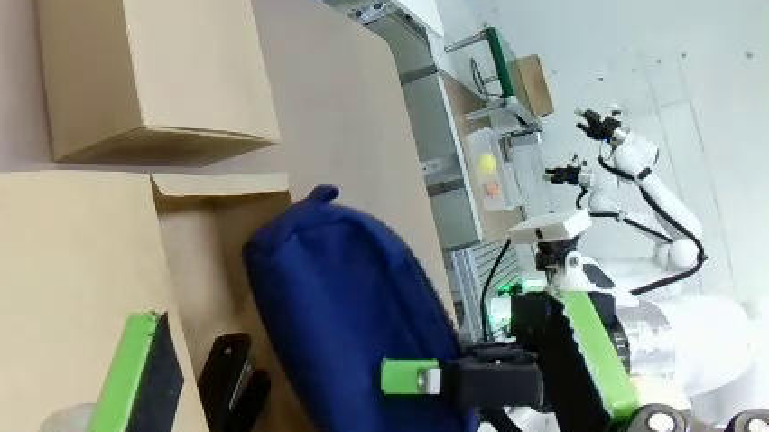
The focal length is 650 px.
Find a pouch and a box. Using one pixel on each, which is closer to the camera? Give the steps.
Pouch: at (347, 331), depth: about 41.4 cm
Box: at (4, 270), depth: about 25.8 cm
Compare the depths: 25.8 < 41.4
Answer: box
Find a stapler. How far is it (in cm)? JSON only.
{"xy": [230, 391], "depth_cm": 49.6}
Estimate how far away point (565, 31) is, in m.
3.427
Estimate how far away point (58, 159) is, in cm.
42.8
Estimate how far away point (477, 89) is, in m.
2.500
